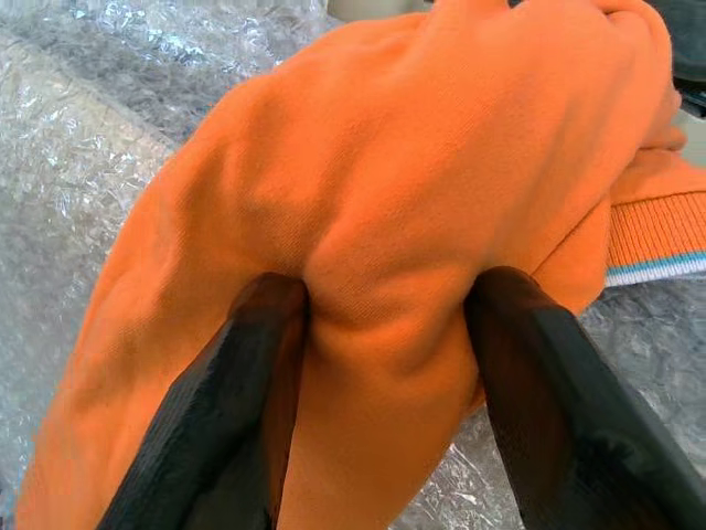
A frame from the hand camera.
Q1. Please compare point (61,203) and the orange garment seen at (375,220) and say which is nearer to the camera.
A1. The orange garment seen at (375,220).

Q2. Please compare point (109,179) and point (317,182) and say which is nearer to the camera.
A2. Point (317,182).

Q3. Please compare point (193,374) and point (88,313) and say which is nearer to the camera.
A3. Point (193,374).

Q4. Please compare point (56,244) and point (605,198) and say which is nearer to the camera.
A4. Point (605,198).

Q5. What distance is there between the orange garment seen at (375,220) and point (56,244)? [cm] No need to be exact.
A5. Around 11 centimeters.

